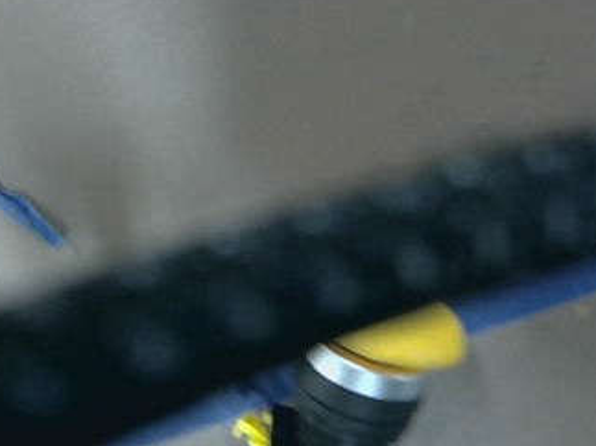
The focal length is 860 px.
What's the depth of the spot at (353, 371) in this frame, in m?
About 0.188 m

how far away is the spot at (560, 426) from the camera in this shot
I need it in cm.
About 20.4 cm

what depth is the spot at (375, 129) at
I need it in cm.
About 18.7 cm

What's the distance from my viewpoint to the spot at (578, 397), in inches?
About 8.0 in

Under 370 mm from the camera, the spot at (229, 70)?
Yes

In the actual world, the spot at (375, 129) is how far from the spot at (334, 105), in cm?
About 1.0 cm

